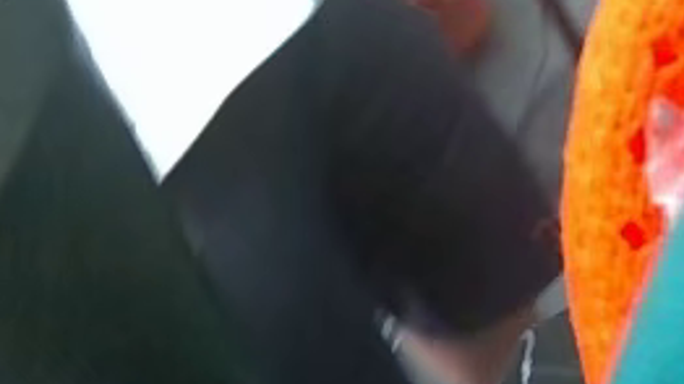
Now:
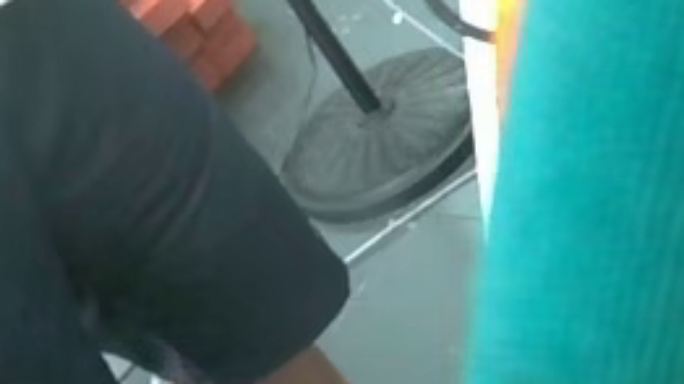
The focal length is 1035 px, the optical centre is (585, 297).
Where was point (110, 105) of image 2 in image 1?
[379, 73]
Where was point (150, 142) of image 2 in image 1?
[411, 107]
